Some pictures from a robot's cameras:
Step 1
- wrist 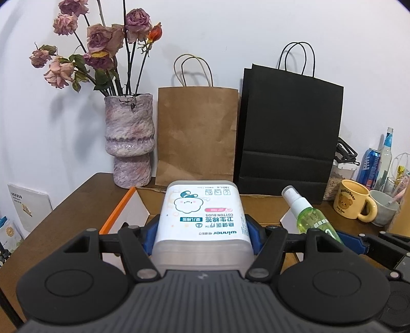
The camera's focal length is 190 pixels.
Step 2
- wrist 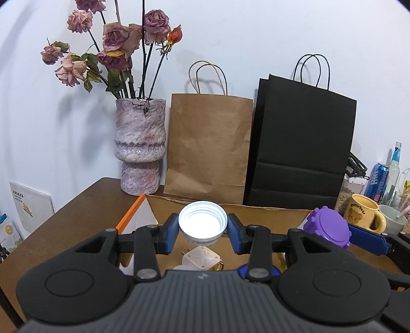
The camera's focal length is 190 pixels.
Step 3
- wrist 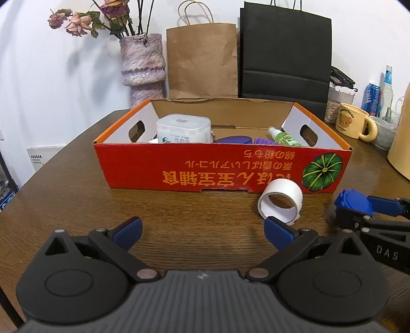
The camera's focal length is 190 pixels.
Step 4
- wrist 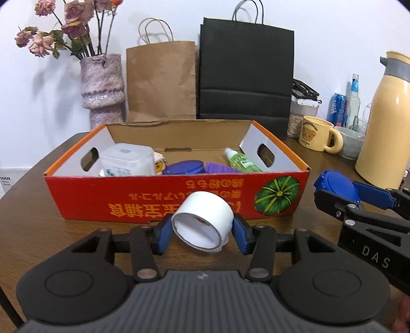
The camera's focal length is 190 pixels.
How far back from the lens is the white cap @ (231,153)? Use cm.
35.6
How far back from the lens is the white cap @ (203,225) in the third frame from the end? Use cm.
14.6
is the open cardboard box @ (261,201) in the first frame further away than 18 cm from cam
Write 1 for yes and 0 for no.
1
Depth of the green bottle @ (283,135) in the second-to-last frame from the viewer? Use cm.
31.7
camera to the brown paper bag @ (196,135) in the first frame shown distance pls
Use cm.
47.3
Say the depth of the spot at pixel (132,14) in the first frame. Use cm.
25.6
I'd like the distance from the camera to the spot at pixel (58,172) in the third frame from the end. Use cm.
60.8
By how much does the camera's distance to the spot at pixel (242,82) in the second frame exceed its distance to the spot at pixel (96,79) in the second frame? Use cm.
11.5
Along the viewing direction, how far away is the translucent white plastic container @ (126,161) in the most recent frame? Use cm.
19.5
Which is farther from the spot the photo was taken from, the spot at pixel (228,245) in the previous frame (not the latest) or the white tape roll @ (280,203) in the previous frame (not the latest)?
white tape roll @ (280,203) in the previous frame (not the latest)
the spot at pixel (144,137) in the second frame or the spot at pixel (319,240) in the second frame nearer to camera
spot at pixel (319,240) in the second frame
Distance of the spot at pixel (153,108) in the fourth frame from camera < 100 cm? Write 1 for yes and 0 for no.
1
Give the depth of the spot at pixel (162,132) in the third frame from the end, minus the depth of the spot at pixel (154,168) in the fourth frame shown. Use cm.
24.0
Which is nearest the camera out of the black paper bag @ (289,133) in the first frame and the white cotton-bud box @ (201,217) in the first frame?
white cotton-bud box
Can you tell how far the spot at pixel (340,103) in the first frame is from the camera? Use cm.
37.1
